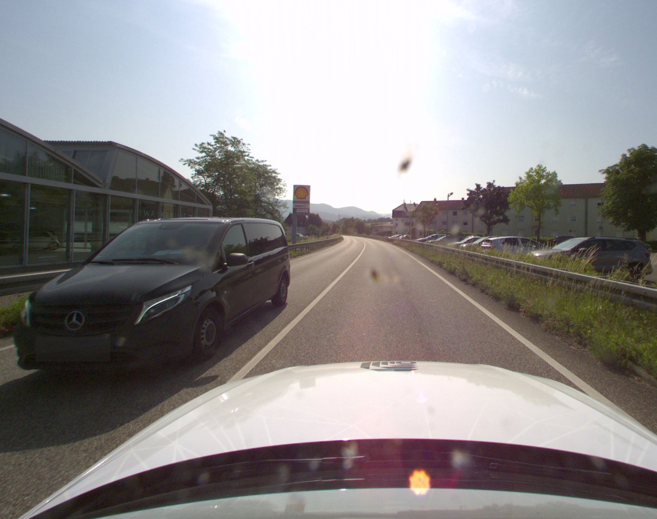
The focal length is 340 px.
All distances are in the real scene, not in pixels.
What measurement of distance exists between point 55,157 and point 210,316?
1801 centimetres

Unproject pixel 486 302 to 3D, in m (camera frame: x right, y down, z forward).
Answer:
(3.43, 0.94, 7.02)

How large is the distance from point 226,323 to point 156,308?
3.84 feet

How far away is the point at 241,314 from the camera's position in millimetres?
5644

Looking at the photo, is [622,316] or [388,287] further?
[388,287]

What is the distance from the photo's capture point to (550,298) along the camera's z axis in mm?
5224

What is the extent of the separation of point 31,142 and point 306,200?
24664 millimetres

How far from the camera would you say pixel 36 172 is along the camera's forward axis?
17.5 m

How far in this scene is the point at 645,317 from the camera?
4.02 meters

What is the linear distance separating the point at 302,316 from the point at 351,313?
36.7 inches

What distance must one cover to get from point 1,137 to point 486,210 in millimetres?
46836

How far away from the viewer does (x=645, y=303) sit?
12.5ft

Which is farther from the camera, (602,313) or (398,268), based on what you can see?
(398,268)

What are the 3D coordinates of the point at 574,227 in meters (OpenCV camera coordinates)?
(42.53, -5.23, 52.94)

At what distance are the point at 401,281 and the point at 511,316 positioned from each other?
4.97m

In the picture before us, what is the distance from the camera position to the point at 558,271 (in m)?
5.97

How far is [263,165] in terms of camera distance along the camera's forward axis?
230ft

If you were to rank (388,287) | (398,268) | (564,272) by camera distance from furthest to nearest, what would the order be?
(398,268)
(388,287)
(564,272)

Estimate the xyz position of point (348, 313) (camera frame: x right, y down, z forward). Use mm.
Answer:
(433, 1029, 6830)

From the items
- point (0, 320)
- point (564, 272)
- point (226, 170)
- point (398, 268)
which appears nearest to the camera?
point (564, 272)

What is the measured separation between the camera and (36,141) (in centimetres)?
1711

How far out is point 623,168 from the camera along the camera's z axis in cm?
3624

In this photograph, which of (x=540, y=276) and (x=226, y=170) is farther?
(x=226, y=170)
